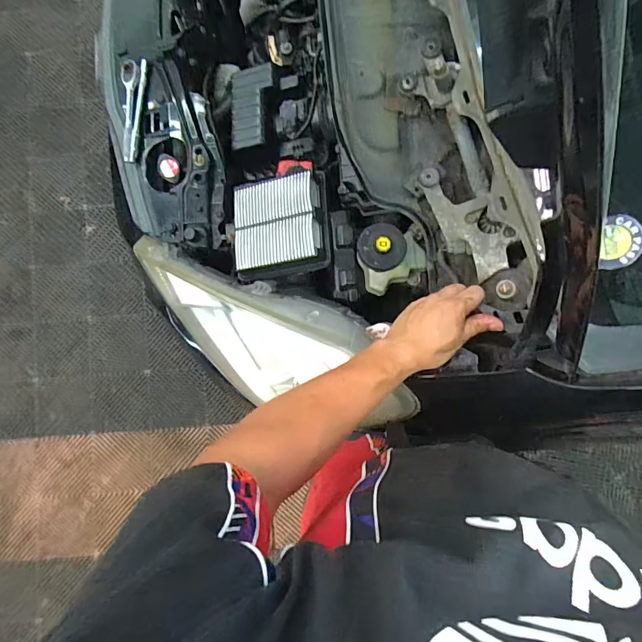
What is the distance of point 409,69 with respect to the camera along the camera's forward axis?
24.06 inches

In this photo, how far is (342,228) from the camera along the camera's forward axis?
66.0cm

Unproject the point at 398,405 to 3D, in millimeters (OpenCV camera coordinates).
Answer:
(105, 114, 555)

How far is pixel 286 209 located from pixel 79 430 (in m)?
1.219

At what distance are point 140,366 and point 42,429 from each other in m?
0.384

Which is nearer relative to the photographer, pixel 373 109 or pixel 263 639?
pixel 263 639

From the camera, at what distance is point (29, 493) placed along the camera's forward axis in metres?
1.440

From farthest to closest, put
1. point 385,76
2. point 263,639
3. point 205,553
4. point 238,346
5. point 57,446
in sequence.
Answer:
point 57,446
point 238,346
point 385,76
point 205,553
point 263,639

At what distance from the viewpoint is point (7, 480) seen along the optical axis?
1433 mm

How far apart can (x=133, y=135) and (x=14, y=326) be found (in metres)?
1.151

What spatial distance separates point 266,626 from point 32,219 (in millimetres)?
1842

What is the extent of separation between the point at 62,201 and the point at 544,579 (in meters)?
1.795

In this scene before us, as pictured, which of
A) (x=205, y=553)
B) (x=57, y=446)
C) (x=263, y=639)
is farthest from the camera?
(x=57, y=446)

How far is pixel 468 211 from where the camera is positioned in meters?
0.584

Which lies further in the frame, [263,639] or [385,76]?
[385,76]

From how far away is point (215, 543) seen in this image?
24.4 centimetres

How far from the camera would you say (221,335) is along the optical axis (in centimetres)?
79.6

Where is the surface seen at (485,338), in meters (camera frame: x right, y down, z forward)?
(0.245, 0.026, 0.614)

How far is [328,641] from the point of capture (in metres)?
0.179

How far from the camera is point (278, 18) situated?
2.482 feet

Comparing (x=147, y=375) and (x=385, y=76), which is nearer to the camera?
(x=385, y=76)

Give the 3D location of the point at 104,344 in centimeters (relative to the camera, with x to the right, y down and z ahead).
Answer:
(-78.8, 8.5, 149.4)

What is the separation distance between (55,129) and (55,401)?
1.020 m
